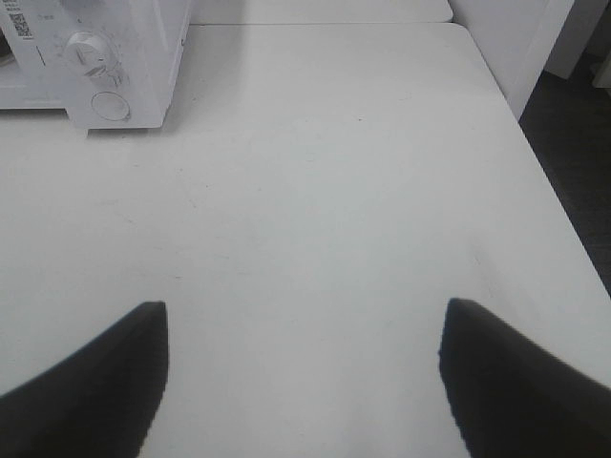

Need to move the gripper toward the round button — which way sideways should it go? Left
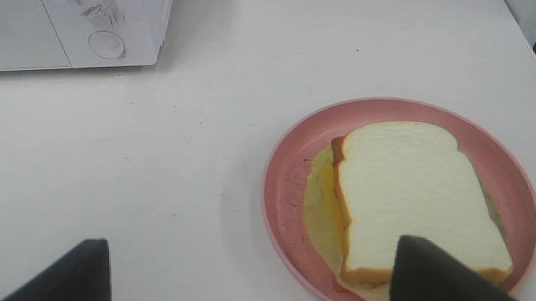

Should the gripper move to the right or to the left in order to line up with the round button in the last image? Left
